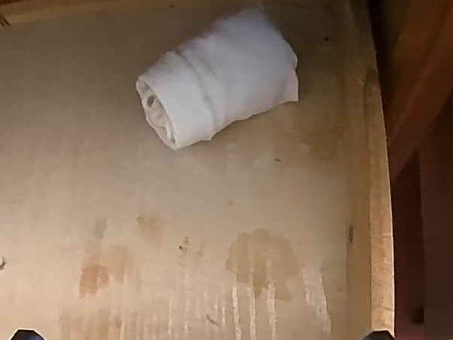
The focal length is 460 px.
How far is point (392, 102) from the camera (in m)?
0.22
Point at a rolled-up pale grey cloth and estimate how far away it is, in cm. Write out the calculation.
Position in the image: (231, 72)
Endpoints: (198, 34), (236, 121)
Apparent size = √((236 - 198)² + (121 - 34)²) = 95 px
Actual size ≈ 5.4 cm
Depth = focal length × actual size / apparent size = 460 × 5.4 / 95 = 26.1 cm
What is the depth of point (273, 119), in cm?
28.2
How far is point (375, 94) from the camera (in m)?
0.20
